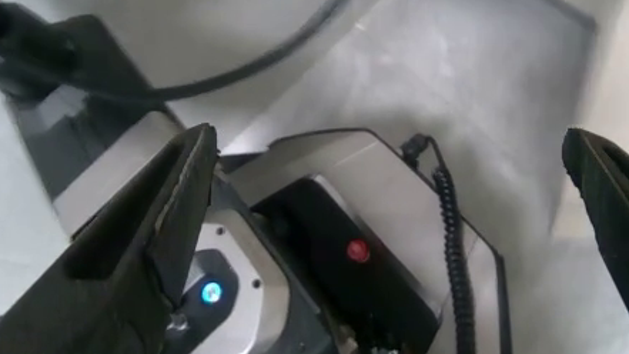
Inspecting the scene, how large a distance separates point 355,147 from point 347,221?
0.372 ft

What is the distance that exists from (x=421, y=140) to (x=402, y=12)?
1.150 feet

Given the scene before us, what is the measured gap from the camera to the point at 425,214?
0.648 meters

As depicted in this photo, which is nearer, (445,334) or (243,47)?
(445,334)

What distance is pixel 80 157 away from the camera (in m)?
0.554

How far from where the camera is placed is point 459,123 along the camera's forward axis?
0.798m

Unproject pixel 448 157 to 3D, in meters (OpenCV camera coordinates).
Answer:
(0.232, -0.033, 0.790)

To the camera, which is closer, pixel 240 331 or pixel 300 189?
pixel 240 331

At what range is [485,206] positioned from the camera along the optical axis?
74.1cm

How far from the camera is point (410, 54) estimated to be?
2.895 ft

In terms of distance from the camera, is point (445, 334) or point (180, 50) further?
point (180, 50)

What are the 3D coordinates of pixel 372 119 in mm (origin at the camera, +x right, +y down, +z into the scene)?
(113, -110, 882)

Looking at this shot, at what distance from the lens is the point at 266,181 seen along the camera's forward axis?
743mm

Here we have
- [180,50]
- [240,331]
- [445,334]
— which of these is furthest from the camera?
[180,50]

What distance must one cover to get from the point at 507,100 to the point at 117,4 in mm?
633

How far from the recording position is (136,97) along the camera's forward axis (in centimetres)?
57.8

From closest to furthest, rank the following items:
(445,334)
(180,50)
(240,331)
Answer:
1. (240,331)
2. (445,334)
3. (180,50)

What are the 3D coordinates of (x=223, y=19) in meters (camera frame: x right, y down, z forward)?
(-0.154, -0.270, 0.804)

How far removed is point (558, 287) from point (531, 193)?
14.5 cm

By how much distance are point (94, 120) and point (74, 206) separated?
0.105 m

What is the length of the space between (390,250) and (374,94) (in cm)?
35.9

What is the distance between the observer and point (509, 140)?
74.9 cm

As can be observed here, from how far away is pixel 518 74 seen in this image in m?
0.773
